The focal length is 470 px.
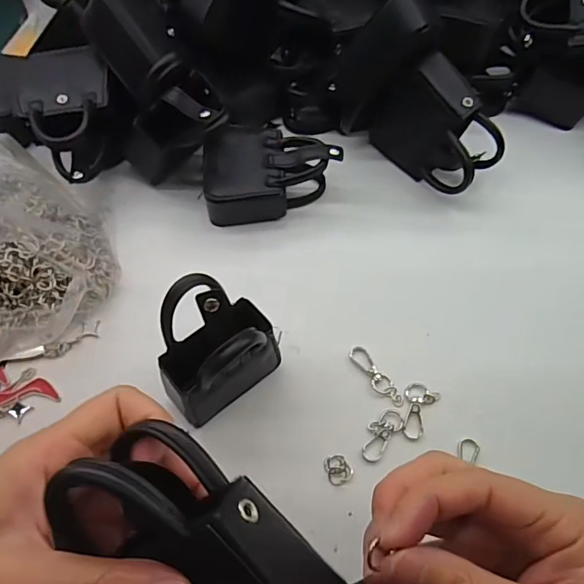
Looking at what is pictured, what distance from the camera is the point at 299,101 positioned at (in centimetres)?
42.9

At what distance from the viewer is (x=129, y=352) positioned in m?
0.346

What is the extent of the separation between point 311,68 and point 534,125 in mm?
210

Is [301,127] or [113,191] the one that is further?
[301,127]

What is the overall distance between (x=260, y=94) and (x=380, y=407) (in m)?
0.289

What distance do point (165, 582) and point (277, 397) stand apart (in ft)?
0.655

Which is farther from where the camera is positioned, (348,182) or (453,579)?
(348,182)

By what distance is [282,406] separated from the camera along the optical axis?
1.053 ft

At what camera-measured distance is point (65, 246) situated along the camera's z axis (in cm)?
35.4

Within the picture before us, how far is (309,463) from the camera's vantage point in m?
0.301

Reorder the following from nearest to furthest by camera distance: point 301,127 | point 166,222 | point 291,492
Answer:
point 291,492
point 166,222
point 301,127

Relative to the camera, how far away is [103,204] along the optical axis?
405 millimetres

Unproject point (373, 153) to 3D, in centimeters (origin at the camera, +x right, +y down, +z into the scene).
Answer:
(7.2, -11.9, 43.9)

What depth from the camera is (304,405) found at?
0.322 m

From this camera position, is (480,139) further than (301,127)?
No

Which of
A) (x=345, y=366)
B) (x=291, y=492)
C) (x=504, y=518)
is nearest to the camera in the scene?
(x=504, y=518)

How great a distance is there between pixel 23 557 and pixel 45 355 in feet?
0.729

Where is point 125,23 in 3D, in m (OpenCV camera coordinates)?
(-0.118, -0.186, 0.361)

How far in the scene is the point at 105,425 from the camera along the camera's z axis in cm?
17.6

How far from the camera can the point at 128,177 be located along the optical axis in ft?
1.380

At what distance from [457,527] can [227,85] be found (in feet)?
1.250

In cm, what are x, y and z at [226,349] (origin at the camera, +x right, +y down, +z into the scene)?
(-3.4, 3.0, 23.8)

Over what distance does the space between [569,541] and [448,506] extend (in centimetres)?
4.4
